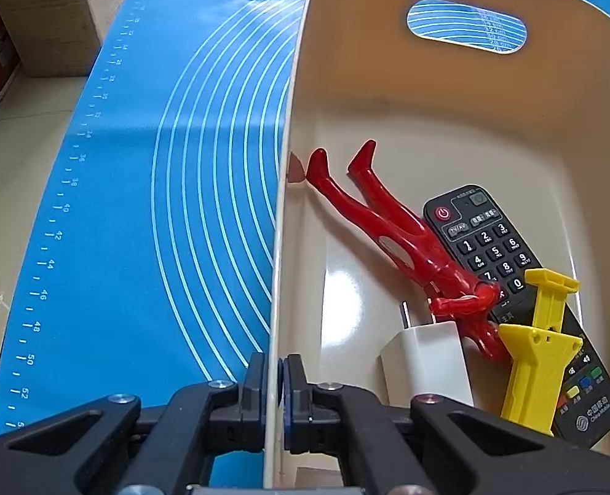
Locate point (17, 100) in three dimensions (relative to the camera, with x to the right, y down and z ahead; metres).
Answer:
(-0.687, -0.361, 0.908)

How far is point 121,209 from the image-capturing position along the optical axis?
0.27m

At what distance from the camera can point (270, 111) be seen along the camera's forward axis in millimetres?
306

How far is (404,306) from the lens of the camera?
242mm

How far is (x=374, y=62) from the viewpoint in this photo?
27.8 centimetres

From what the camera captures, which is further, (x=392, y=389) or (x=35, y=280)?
(x=35, y=280)

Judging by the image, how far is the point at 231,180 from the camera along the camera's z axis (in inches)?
10.96

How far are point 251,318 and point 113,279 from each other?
0.270ft

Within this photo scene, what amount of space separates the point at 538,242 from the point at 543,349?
10.1 cm

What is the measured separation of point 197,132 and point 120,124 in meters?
0.06

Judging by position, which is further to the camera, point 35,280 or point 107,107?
point 107,107

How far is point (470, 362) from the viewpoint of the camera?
0.739 ft

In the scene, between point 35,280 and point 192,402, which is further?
point 35,280

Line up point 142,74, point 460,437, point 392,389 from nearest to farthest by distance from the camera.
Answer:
point 460,437 < point 392,389 < point 142,74

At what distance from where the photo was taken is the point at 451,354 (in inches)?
7.93

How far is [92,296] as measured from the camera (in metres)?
0.24

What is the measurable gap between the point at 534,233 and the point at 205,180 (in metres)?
0.21

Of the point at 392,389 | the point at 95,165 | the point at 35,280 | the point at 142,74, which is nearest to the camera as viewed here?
the point at 392,389

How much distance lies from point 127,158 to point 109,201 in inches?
1.35

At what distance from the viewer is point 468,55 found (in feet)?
0.89

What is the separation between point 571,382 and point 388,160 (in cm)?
17.4

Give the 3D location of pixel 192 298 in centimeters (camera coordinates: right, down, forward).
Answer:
(-6.1, 2.8, 24.2)

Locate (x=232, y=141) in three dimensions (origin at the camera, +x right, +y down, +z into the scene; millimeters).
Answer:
(-47, -70, 293)
